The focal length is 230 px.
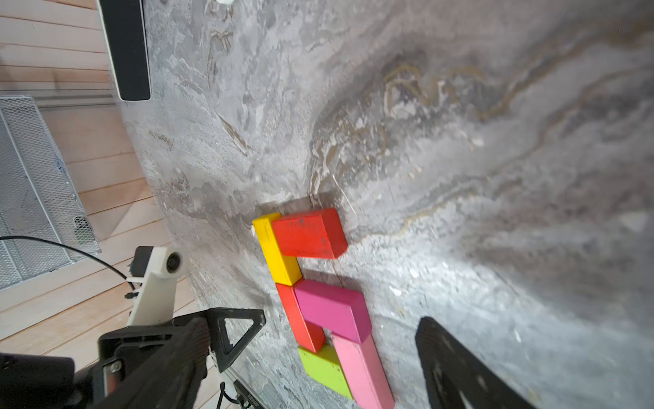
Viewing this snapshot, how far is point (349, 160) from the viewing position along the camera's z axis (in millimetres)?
133

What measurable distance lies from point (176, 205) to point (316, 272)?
1.196ft

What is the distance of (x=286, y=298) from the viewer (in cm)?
21.4

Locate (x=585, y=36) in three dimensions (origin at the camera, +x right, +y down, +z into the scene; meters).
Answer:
(0.077, -0.043, 0.064)

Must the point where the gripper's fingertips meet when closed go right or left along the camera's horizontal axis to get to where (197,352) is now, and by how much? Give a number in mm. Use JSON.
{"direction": "left", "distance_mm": 47}

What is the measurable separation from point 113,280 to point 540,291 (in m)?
0.80

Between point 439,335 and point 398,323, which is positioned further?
point 398,323

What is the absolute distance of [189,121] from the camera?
0.899 ft

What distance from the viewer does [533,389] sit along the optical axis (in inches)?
4.03

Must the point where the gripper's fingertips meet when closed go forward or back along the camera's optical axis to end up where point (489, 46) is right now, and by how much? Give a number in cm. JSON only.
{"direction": "back", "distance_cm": 1.7}

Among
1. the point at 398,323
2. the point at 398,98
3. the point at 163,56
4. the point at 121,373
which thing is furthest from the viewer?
the point at 163,56

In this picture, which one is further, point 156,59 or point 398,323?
point 156,59

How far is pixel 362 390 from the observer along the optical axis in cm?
17.1

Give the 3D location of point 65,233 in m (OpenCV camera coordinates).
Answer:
(-0.511, 0.060, 0.469)

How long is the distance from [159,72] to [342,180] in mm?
297

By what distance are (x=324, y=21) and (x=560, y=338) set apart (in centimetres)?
16.6

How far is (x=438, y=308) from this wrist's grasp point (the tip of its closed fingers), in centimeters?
7.2

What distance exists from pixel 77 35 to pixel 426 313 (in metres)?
0.68

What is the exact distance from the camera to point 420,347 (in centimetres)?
9.7

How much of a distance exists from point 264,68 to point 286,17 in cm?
3.4

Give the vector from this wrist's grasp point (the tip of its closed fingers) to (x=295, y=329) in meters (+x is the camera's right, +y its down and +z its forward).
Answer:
(-0.018, 0.065, 0.126)

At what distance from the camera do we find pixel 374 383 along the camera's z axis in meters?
0.16

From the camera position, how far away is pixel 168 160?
0.39 meters

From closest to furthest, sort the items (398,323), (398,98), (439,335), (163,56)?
(439,335)
(398,98)
(398,323)
(163,56)

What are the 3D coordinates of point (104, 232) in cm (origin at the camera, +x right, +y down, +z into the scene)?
(-53.5, 7.2, 58.2)

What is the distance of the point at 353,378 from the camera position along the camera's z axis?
174mm

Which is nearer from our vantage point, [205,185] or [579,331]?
[579,331]
